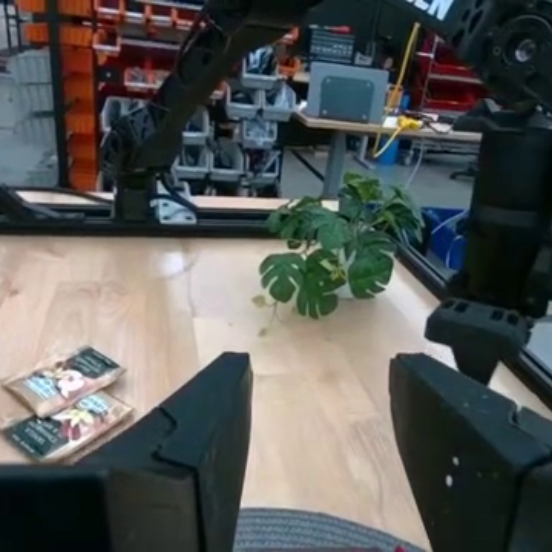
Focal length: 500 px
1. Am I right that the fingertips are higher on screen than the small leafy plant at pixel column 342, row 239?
no
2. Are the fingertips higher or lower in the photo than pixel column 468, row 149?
lower
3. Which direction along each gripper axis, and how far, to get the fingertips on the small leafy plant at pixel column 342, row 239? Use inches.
right 2.4 in, down 3.5 in, forward 15.6 in
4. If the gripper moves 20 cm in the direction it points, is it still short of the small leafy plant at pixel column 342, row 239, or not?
yes
